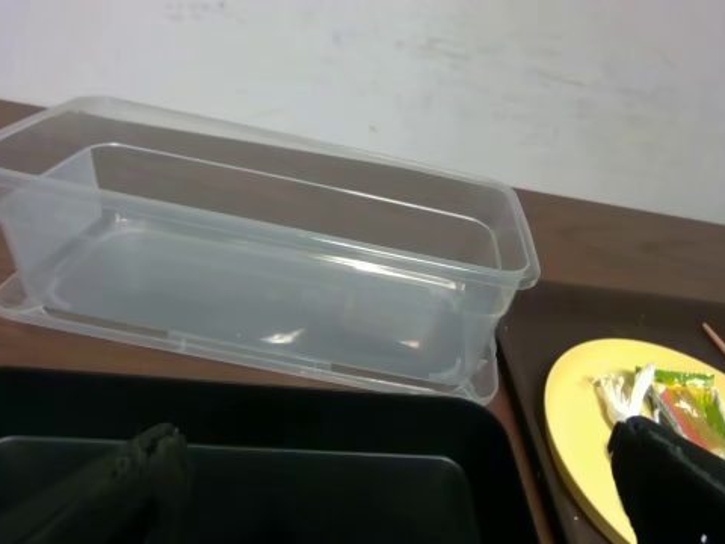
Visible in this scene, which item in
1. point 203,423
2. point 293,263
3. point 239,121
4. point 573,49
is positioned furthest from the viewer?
point 239,121

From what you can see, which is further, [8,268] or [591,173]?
[591,173]

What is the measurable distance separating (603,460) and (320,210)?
262mm

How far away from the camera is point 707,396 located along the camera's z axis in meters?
0.323

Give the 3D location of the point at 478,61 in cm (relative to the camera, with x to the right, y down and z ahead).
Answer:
(12.8, -23.2, 53.2)

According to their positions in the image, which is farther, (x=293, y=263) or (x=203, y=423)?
(x=293, y=263)

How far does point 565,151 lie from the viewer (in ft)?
1.920

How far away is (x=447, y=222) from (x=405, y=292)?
0.114 meters

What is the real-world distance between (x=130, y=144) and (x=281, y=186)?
114mm

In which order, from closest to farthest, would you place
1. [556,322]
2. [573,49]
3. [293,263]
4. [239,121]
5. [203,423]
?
[203,423] < [293,263] < [556,322] < [573,49] < [239,121]

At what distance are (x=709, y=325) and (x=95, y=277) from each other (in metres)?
0.488

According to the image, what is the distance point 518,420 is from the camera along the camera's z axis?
30.5 cm

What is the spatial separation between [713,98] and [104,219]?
2.092 ft

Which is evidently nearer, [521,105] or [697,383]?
[697,383]

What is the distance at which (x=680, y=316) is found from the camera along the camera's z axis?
1.385 feet

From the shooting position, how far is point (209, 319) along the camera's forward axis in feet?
1.012

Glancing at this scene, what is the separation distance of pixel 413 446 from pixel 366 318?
0.078 meters

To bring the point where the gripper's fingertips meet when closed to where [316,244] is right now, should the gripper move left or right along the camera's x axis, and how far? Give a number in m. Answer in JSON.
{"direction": "left", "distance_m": 0.030}

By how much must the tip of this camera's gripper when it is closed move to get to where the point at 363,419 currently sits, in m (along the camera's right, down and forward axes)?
(-0.005, 0.044, 0.166)

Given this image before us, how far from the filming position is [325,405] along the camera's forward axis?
256mm

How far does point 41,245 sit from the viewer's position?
28.6 cm

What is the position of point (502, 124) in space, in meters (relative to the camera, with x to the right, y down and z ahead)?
(0.166, -0.174, 0.570)

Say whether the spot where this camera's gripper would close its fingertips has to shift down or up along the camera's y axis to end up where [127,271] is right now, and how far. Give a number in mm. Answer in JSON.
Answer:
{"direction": "up", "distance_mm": 34}

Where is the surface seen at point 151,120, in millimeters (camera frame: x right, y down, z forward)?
(-153, -111, 367)

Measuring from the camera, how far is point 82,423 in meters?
0.251

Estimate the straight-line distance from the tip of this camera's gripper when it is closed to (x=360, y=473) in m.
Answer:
0.181

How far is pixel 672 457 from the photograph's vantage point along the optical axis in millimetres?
71
